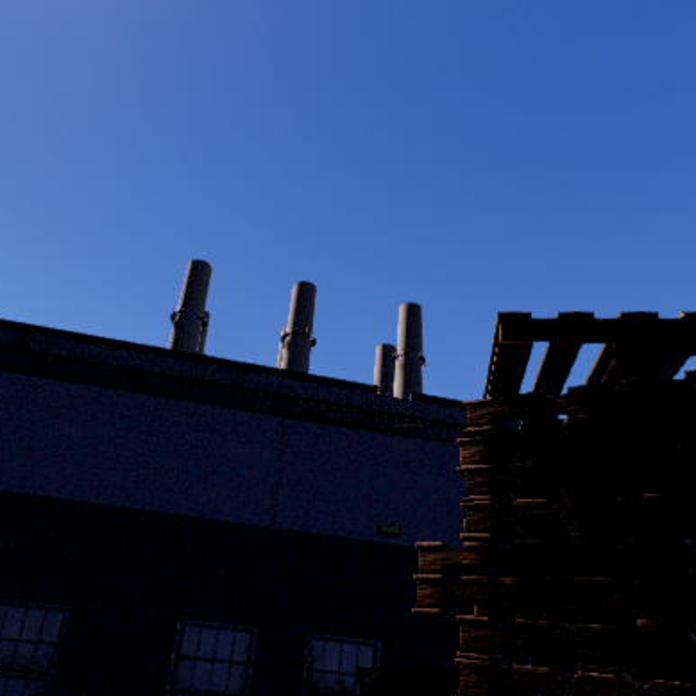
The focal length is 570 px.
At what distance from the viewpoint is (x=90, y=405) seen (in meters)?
11.8

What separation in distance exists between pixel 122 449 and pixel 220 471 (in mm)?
2072

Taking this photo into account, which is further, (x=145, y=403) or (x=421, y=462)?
(x=421, y=462)

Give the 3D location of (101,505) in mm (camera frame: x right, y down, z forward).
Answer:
(-4933, 3203, 10773)

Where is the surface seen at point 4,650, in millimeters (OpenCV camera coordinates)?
(-6182, 5461, 9207)

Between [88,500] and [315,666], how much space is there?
5.57 meters

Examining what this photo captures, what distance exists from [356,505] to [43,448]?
21.6ft

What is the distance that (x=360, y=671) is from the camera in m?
7.40

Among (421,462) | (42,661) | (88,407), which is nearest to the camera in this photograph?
(42,661)

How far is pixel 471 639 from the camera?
2885 millimetres

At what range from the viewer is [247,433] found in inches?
484

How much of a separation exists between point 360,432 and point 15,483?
725 centimetres

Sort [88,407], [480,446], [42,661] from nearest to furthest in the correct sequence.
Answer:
[480,446] < [42,661] < [88,407]

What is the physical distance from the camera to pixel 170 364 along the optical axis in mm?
6051

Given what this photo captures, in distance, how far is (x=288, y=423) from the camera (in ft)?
41.6

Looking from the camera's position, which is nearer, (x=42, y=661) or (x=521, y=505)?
(x=521, y=505)

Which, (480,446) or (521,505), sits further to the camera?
(480,446)

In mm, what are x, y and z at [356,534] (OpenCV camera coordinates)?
(174, 4059, 11750)

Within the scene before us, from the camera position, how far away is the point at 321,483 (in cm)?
1212

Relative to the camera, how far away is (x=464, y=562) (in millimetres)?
3173

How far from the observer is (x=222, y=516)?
11248 mm

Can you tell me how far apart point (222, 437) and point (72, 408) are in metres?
3.17

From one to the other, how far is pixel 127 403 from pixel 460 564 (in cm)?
1031
